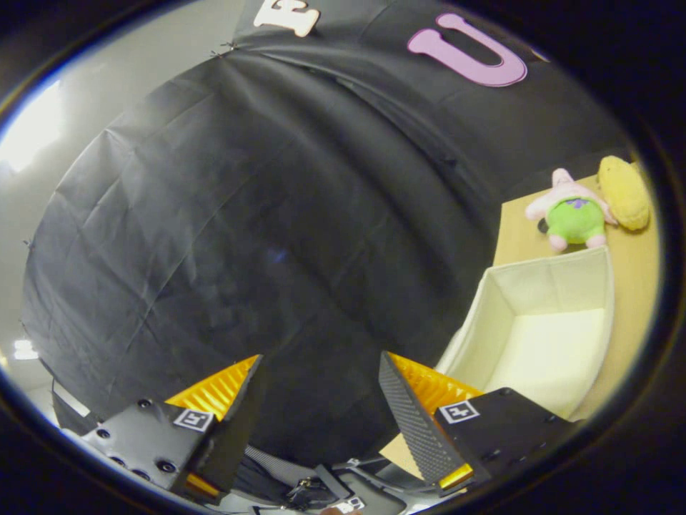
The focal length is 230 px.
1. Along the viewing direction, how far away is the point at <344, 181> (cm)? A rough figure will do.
That's 65 centimeters.
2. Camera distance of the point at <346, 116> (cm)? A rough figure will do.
The camera is 63 centimeters from the point at <346, 116>.
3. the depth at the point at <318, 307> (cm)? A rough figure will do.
The depth is 61 centimeters.
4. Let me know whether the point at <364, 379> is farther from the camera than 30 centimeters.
Yes
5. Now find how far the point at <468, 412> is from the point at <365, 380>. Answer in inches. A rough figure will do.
I'd say 27 inches.
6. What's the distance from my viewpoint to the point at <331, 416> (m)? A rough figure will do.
About 0.58 meters.
